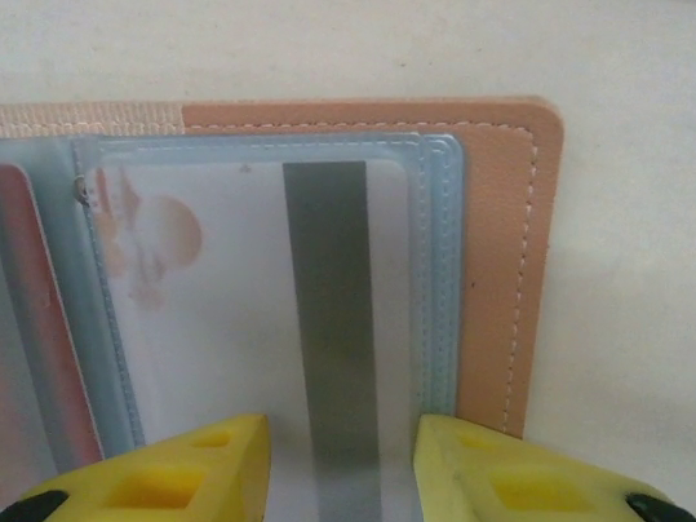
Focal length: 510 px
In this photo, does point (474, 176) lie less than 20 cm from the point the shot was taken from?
Yes

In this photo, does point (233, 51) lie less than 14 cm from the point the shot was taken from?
Yes

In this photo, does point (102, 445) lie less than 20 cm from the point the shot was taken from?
Yes

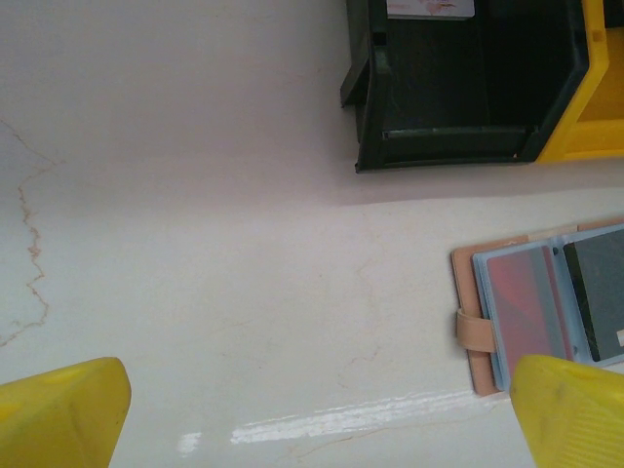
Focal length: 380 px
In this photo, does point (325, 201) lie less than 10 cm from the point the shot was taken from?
No

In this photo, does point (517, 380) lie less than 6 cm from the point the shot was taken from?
No

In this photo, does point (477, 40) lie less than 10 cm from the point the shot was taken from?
No

